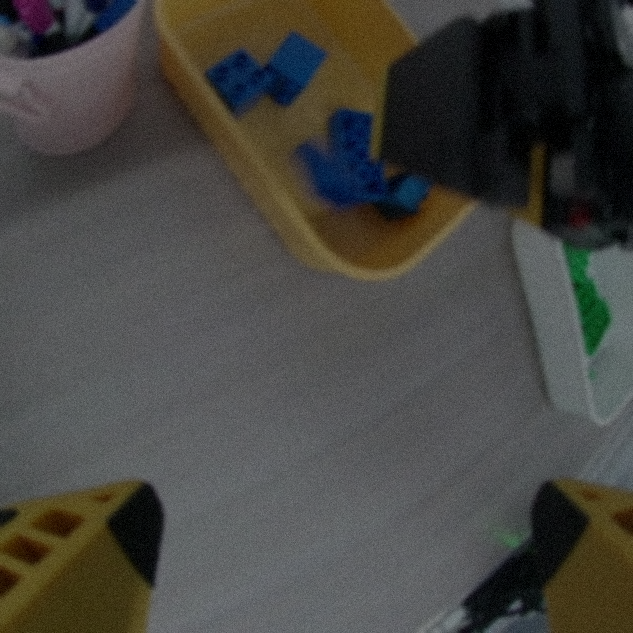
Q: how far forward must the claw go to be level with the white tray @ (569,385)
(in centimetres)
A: 22.8
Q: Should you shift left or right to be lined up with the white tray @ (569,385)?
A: right
